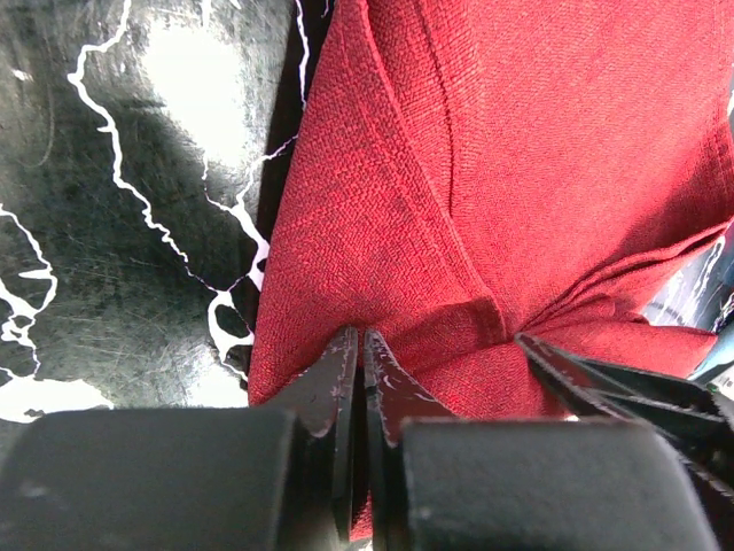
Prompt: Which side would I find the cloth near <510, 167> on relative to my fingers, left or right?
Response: right

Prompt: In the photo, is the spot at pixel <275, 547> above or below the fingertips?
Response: below

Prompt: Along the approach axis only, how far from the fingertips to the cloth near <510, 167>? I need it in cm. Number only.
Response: 5.1

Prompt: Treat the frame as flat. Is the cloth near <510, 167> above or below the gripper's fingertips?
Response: above

